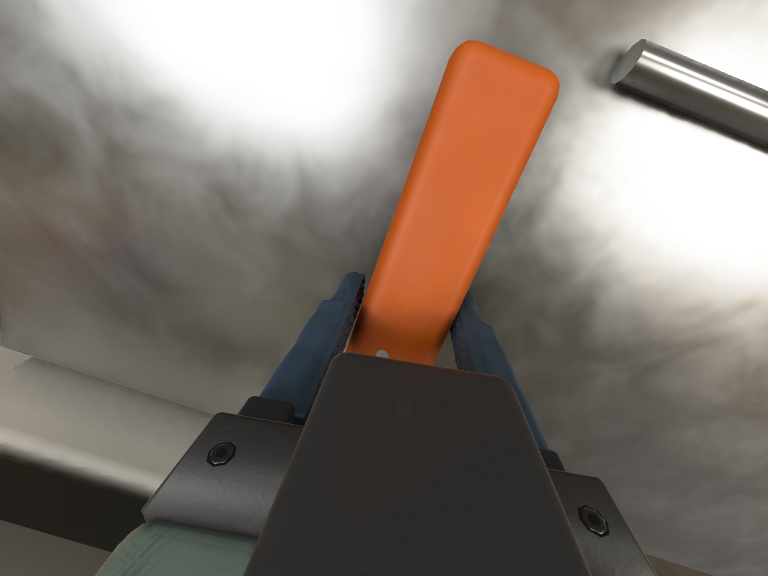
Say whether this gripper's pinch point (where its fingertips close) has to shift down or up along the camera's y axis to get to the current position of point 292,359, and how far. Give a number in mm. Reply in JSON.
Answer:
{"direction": "down", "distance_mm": 20}

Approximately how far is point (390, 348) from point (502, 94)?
0.365 ft

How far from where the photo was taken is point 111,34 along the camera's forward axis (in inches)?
5.80

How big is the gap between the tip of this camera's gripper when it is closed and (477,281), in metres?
0.051

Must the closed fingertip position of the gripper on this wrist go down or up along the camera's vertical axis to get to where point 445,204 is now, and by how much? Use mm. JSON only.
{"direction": "up", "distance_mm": 37}

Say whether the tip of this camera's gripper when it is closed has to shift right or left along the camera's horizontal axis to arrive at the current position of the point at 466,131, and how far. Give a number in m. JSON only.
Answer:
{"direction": "right", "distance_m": 0.018}

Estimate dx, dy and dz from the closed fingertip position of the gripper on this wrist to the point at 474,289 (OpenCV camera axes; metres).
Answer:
(0.046, -0.002, 0.021)

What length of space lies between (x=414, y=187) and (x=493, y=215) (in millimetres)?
34

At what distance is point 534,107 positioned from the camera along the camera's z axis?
10.6 centimetres

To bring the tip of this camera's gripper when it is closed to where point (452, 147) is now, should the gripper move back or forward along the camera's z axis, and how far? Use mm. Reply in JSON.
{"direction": "back", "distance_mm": 57}

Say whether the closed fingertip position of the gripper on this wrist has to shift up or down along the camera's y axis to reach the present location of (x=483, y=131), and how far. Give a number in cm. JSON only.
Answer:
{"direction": "up", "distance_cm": 6.2}

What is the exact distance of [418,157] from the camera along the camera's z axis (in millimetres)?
116

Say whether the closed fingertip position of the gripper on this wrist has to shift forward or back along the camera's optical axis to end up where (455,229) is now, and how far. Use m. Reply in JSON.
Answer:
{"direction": "back", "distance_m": 0.048}

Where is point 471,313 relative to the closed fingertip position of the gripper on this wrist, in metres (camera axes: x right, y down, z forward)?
(0.028, 0.009, -0.032)

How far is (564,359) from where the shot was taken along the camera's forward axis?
206 millimetres

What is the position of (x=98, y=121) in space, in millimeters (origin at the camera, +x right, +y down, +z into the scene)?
(-166, -97, 168)

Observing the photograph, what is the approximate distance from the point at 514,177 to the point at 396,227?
0.050 meters

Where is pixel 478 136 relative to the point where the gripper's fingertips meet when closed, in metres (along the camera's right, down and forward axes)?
(0.023, -0.060, -0.059)

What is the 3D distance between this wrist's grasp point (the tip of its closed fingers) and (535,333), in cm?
10.0

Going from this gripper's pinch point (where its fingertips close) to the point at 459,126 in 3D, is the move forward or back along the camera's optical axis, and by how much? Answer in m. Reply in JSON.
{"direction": "back", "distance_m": 0.059}
